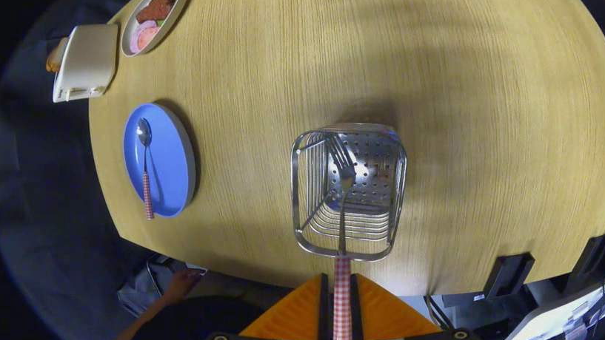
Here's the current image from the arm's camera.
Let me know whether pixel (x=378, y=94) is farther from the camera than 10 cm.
Yes.
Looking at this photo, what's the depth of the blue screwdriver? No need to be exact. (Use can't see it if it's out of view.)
can't see it
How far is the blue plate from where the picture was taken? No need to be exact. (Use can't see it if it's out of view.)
About 36 cm.
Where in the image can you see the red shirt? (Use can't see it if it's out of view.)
can't see it
